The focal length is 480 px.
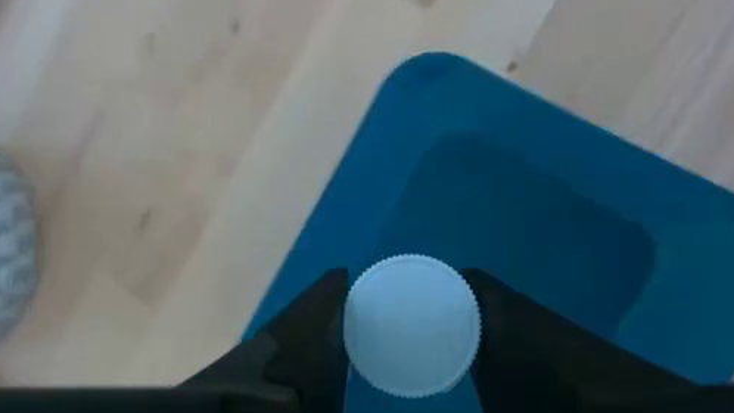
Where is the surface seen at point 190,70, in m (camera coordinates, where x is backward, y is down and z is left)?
(-0.247, -0.071, 0.092)

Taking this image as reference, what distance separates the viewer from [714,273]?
18.6 centimetres

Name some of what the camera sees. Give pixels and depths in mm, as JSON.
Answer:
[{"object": "round white cap", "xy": [410, 325], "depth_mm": 88}, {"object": "blue bin", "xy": [579, 233], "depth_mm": 198}]

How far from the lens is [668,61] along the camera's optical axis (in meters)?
0.193

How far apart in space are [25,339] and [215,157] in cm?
15.9

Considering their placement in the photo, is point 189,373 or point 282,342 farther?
point 189,373

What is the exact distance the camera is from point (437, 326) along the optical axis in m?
0.088

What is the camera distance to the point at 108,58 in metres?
0.260

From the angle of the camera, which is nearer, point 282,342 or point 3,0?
point 282,342

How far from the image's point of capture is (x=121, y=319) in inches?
9.95

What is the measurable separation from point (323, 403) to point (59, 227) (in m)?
0.253

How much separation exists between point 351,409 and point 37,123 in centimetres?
23.6

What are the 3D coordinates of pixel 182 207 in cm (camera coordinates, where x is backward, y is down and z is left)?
(-24.6, 0.0, 9.6)

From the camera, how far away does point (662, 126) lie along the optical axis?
19.3 cm

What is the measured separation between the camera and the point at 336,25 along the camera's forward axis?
228 millimetres

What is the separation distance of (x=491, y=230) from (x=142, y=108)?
0.626 ft

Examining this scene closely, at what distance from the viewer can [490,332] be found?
0.086 meters
